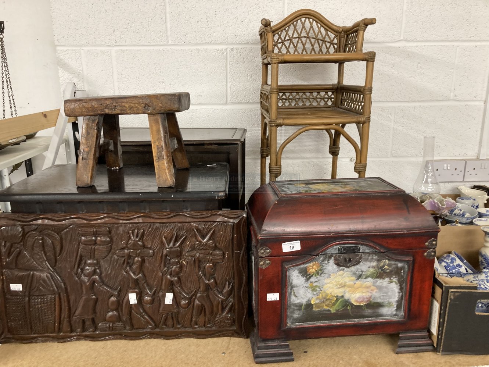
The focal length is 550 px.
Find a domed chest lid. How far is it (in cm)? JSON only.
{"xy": [335, 208], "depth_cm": 144.8}
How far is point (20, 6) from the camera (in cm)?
207.2
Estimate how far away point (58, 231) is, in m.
1.47
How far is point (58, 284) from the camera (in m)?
1.50
